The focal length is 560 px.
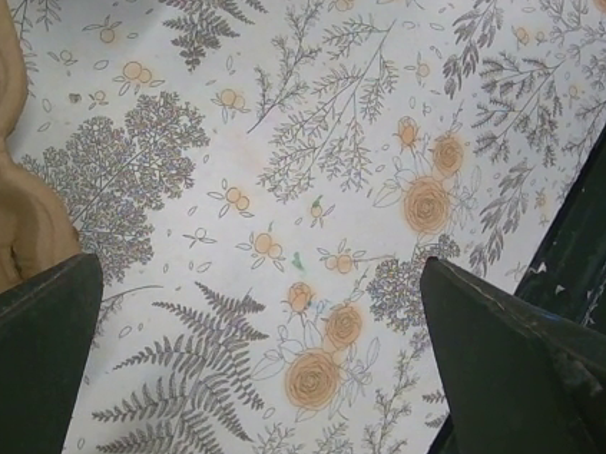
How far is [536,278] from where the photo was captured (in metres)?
0.462

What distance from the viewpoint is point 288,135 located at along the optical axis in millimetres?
364

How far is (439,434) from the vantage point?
431 mm

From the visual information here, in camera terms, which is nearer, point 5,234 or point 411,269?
point 5,234

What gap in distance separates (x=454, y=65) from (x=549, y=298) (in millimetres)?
204

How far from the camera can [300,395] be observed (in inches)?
14.84

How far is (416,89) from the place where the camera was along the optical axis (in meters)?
0.405

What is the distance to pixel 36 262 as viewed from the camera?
0.252 m

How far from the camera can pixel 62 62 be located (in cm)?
30.4

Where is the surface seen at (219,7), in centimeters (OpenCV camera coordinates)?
(-5.2, -13.6, 34.1)

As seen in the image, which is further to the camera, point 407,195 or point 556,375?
point 407,195

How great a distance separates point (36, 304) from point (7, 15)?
0.183m

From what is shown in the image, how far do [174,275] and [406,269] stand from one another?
167 mm

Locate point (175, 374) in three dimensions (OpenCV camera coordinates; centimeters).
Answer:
(-7.8, 8.9, 34.1)

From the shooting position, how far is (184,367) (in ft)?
1.125

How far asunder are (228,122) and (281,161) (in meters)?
0.043

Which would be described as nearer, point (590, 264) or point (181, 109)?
point (181, 109)

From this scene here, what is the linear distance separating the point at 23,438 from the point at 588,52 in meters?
0.507

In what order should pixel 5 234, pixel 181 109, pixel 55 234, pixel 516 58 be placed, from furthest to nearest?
pixel 516 58 > pixel 181 109 > pixel 5 234 > pixel 55 234

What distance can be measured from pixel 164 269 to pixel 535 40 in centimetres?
33.9

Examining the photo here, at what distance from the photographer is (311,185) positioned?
373 mm

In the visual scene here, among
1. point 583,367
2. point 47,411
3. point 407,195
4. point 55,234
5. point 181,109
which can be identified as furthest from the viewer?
point 407,195

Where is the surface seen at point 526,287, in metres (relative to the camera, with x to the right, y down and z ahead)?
(0.177, 0.047, 0.459)
